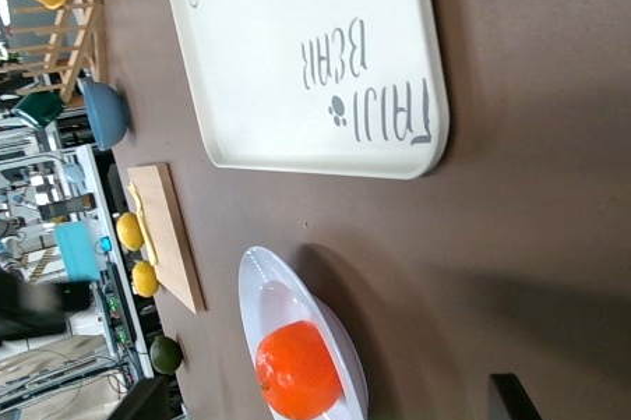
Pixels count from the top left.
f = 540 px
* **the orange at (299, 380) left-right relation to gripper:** left
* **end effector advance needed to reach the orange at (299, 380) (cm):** 22
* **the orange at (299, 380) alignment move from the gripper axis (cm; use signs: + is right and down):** [-4, 11]
